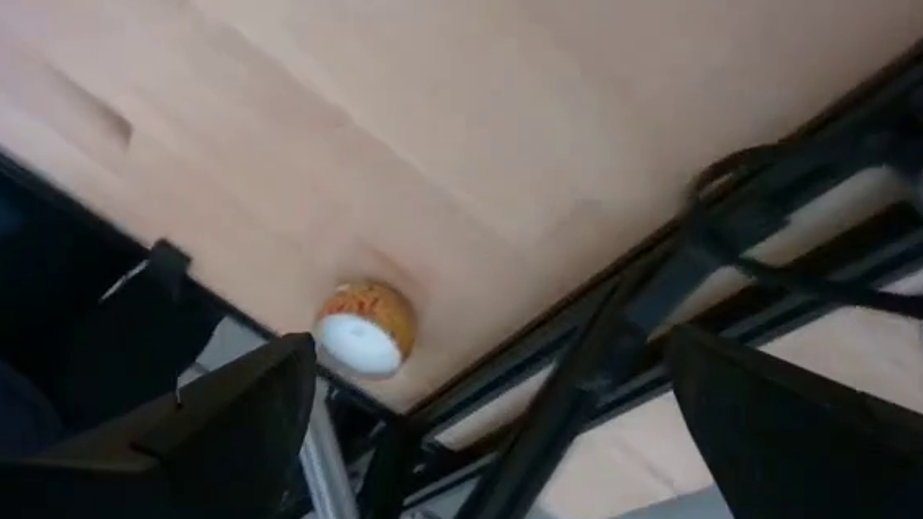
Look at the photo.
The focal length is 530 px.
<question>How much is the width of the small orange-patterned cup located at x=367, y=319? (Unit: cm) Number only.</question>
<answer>5.7</answer>
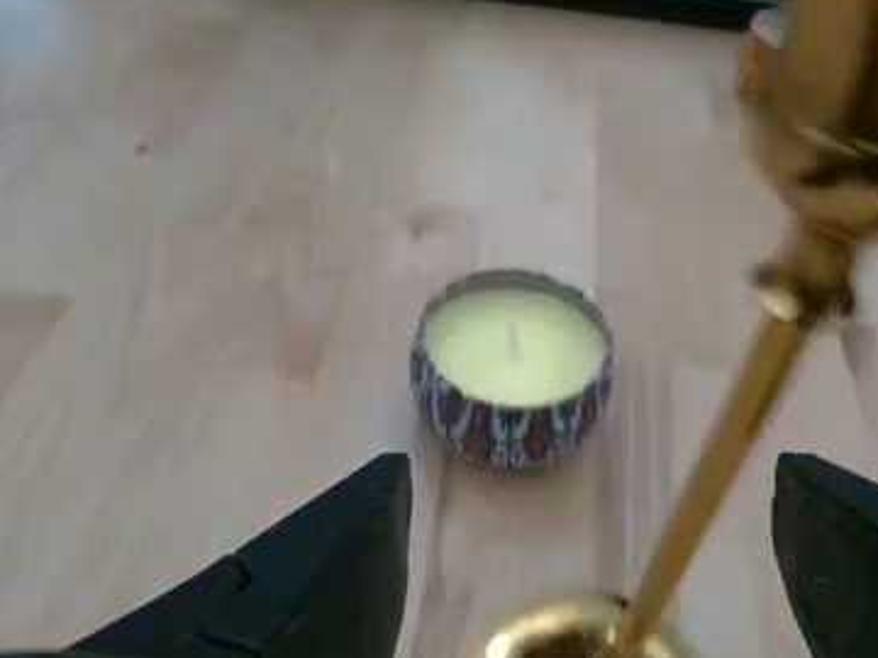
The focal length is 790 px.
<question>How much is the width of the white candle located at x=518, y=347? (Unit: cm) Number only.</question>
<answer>5.5</answer>
